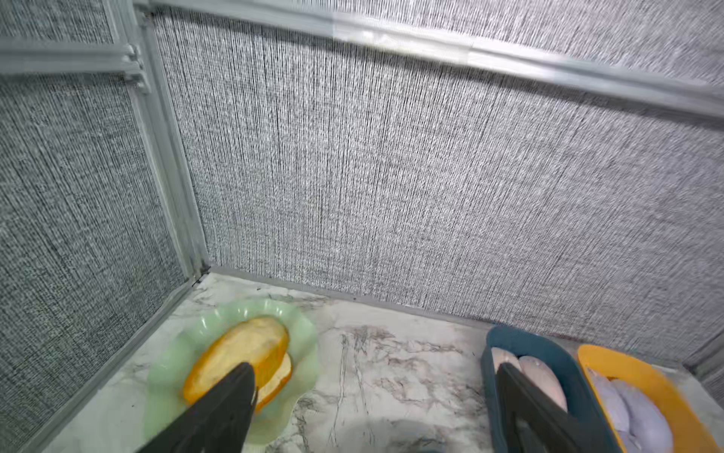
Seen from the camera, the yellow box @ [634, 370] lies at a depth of 464 millimeters.
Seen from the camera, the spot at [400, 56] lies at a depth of 378 millimeters.
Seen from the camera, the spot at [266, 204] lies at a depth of 534 millimeters.
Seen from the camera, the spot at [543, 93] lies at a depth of 382 millimeters.
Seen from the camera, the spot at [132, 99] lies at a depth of 410 millimeters.
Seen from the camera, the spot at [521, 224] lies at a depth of 487 millimeters.
